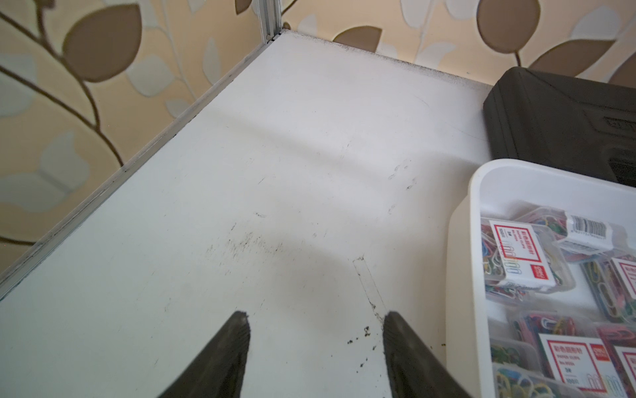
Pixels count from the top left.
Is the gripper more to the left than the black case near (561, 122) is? yes
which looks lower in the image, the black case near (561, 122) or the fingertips the fingertips
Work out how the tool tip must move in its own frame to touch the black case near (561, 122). 277 mm right, then 47 mm up, then 197 mm forward
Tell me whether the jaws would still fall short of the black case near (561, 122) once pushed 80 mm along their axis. yes
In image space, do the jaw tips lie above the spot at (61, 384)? yes
